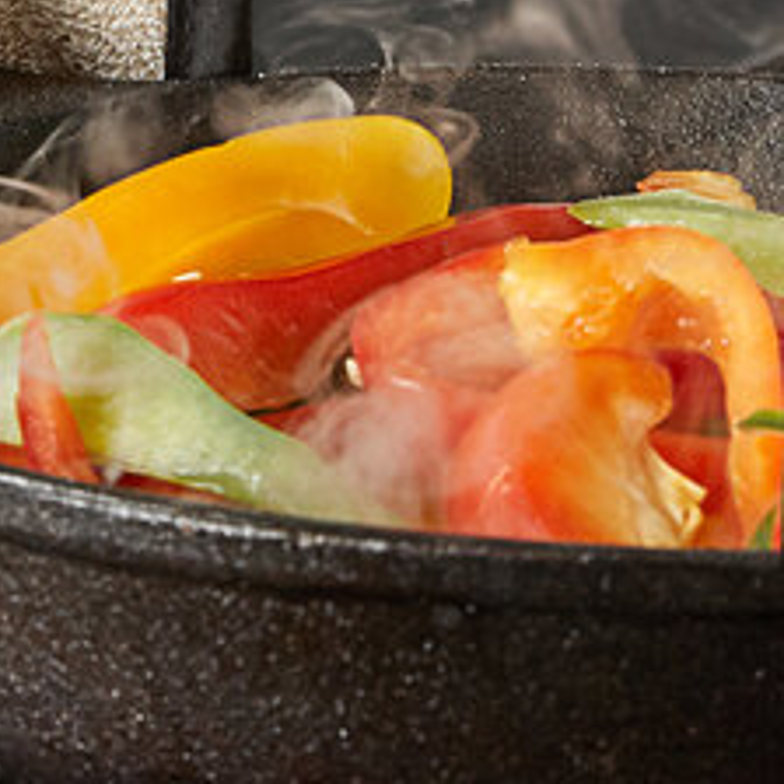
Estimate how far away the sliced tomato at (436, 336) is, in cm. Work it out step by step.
Endpoints: (351, 353), (524, 353)
Real size ~ 2.1 cm
Apparent size = 524 - 351 = 173 px
Focal length ~ 7090 px
Distance = focal length * real size / apparent size = 7090 * 2.1 / 173 = 86.1 cm
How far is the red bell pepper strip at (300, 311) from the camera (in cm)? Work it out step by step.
Endpoints: (146, 339), (586, 227)
Real size ~ 5.5 cm
Apparent size = sqrt((586 - 146)**2 + (339 - 227)**2) = 454 px
Distance = focal length * real size / apparent size = 7090 * 5.5 / 454 = 85.9 cm
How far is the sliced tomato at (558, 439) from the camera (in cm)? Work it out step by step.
Endpoints: (444, 491), (704, 491)
Real size ~ 2.8 cm
Apparent size = 704 - 444 = 260 px
Distance = focal length * real size / apparent size = 7090 * 2.8 / 260 = 76.4 cm
